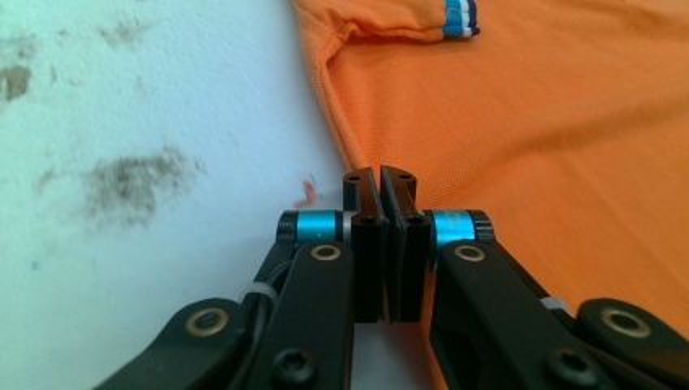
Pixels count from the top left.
Q1. Say the depth of the surface at [470, 137]. In inches, please. Leave out the unit.
A1. 5.2

Q2. What's nearer the camera in this picture, the surface at [238, 103] or the surface at [121, 169]?
A2. surface at [121, 169]

Q3. Let me know the depth of the surface at [624, 246]. In inches, please. Leave out the unit.
A3. 4.4

Q4. what is distance of the surface at [397, 143] to the camera
In inches, please. Leave out the unit.
A4. 4.9

Q5. Guess how far the surface at [299, 179] is from the lens. In inches, please. Leave out the unit.
A5. 4.8

Q6. depth of the surface at [535, 134]
In inches, please. Leave out the unit.
A6. 5.4

